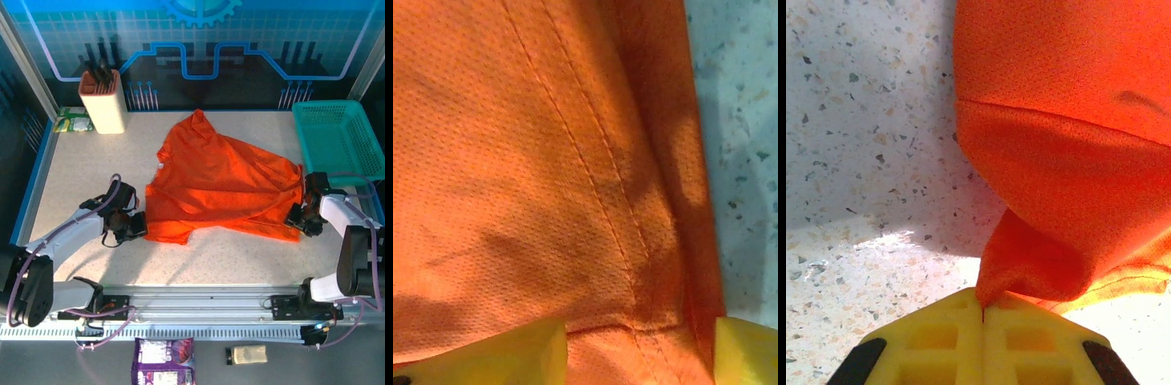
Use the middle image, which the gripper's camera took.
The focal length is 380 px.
Operator: How far are the fingers' ends from the t-shirt located at (468,155)?
Robot: Approx. 2.4 inches
